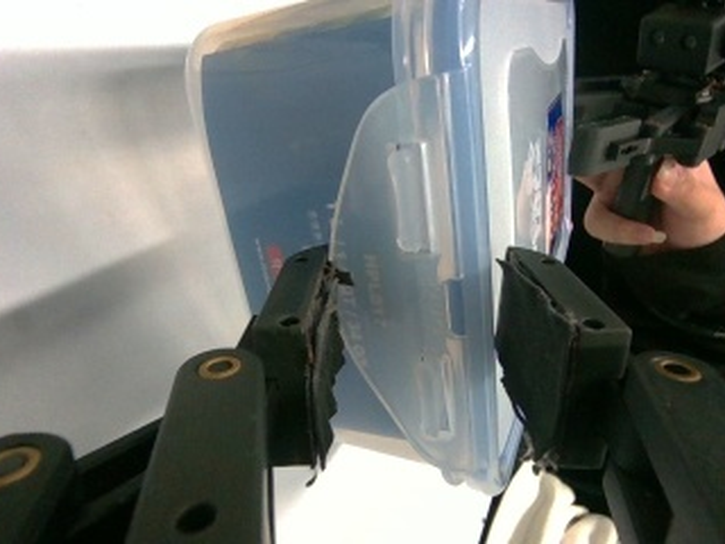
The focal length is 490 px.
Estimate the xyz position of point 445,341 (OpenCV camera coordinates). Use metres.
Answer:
(0.016, 0.014, 0.096)

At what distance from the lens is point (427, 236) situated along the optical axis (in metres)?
0.092

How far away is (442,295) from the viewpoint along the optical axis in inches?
3.68

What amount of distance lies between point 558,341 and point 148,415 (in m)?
0.098

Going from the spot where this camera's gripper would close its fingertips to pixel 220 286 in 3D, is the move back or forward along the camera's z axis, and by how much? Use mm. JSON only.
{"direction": "forward", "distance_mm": 38}

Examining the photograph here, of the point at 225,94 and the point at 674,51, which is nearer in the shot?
the point at 225,94

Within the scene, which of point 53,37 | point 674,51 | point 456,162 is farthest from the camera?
point 674,51

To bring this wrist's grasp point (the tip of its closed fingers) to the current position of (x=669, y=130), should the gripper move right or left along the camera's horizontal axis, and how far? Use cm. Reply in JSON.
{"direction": "right", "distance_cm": 14.2}

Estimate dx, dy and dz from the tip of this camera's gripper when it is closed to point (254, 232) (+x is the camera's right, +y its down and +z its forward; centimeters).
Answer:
(-4.0, -1.8, 1.4)

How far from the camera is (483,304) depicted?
3.82 inches

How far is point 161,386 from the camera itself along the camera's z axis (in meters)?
0.127

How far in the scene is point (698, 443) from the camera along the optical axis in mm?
54

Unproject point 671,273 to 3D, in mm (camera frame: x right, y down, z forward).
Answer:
(207, 1, 322)

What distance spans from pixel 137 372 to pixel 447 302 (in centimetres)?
8.0

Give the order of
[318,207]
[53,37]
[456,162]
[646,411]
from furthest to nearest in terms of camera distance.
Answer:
[53,37], [318,207], [456,162], [646,411]

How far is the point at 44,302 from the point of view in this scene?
0.370 ft

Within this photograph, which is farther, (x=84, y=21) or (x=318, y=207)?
(x=84, y=21)

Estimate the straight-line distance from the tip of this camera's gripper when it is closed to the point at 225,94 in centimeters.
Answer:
6.5

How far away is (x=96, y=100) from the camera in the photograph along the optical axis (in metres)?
0.140

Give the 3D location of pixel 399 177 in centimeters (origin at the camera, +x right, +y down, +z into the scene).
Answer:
(0.7, -1.7, 9.1)

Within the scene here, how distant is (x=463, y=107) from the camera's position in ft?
0.272

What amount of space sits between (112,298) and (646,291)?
33.7 cm

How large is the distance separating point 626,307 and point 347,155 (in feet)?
1.086

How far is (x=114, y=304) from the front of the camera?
4.91 inches

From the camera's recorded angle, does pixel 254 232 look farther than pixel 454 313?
Yes

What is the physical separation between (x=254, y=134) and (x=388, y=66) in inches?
1.46

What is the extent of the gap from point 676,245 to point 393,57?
300 mm
